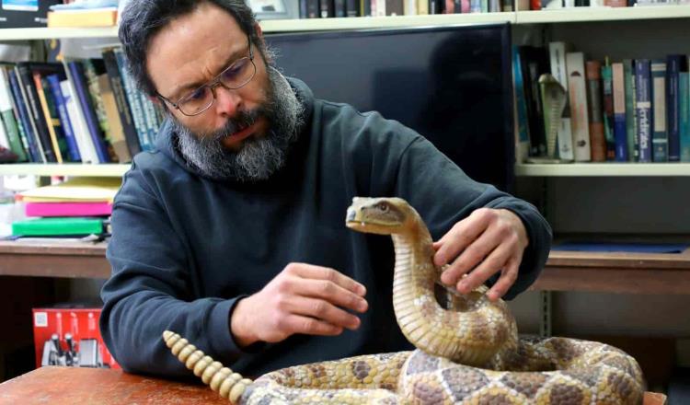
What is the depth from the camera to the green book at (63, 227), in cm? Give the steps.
Edge pixels: (11, 227), (105, 227)
Real span across the view ≈ 31.9 cm
Span in pixels = 105 − 11 = 94 px
Focal length ≈ 910 px
Depth = focal length × real span ÷ span in pixels = 910 × 31.9 ÷ 94 = 308.8 cm
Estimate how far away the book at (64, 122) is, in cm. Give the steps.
Edge pixels: (51, 74), (78, 161)
Real span across the view ≈ 32.5 cm
Span in pixels = √((78 − 51)² + (161 − 74)²) = 91 px
Depth = focal length × real span ÷ span in pixels = 910 × 32.5 ÷ 91 = 325.0 cm
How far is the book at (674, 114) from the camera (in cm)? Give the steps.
Edge pixels: (675, 54), (670, 161)
Real span across the view ≈ 31.2 cm
Span in pixels = √((675 − 670)² + (161 − 54)²) = 107 px
Depth = focal length × real span ÷ span in pixels = 910 × 31.2 ÷ 107 = 265.3 cm
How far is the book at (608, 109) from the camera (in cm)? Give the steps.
Edge pixels: (605, 57), (610, 160)
Real span across the view ≈ 30.8 cm
Span in pixels = √((610 − 605)² + (160 − 57)²) = 103 px
Depth = focal length × real span ÷ span in pixels = 910 × 30.8 ÷ 103 = 272.1 cm
